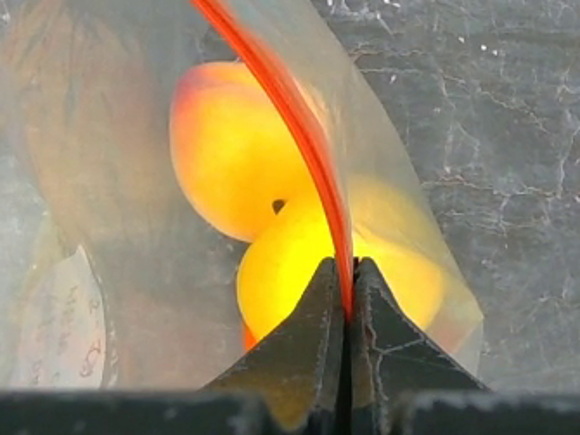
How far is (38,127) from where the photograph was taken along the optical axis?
0.348 meters

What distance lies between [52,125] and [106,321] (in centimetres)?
10.2

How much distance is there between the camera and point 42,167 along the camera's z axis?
34.9 centimetres

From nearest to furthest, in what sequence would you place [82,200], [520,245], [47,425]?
[47,425], [82,200], [520,245]

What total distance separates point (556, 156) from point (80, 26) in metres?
0.266

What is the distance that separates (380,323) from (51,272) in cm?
28.0

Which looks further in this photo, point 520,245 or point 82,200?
point 520,245

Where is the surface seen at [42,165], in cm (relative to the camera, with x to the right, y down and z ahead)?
(-12.3, -2.6, 34.9)

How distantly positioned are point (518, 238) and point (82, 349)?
0.240 meters

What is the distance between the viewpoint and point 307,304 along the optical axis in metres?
0.115

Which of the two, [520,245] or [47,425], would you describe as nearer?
[47,425]

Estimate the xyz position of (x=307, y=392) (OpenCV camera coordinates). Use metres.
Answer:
(0.002, 0.020, 0.079)

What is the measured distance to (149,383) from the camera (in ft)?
1.177

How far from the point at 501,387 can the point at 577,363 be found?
1.89 inches

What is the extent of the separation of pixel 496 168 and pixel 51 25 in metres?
0.246

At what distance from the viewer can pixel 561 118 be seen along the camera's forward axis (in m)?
0.373

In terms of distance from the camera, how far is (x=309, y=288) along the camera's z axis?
124mm

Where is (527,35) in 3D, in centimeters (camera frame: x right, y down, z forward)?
(13.5, -10.4, 37.0)

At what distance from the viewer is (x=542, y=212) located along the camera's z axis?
1.225 feet

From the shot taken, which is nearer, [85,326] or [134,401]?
[134,401]

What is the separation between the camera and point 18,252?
350mm

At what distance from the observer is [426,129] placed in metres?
0.367

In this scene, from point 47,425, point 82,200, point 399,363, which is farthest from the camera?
point 82,200
